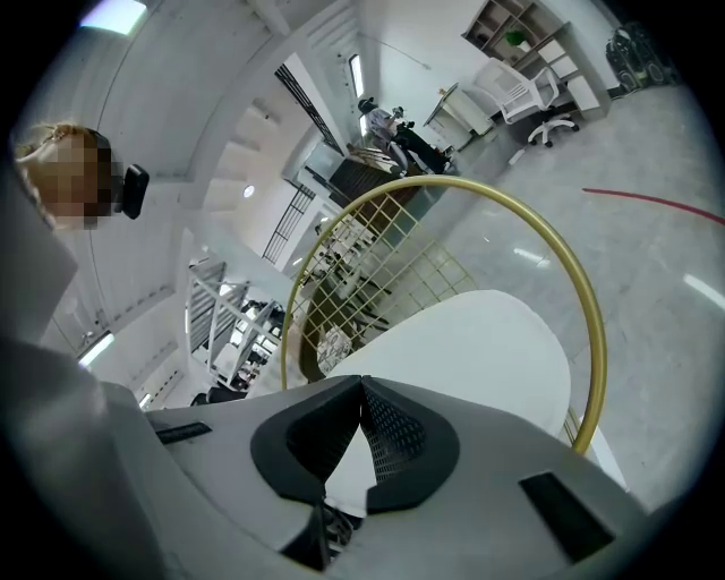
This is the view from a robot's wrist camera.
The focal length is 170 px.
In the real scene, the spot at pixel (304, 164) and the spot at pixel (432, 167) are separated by 5.77 m, point to point.
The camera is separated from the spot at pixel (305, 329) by 0.60 m.
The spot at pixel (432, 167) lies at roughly 2.05 m from the camera.
